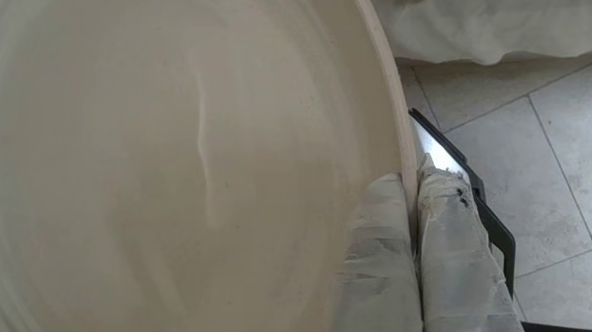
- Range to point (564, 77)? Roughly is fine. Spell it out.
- thirty-nine inches
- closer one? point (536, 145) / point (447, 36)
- point (447, 36)
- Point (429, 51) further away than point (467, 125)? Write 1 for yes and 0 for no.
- 0
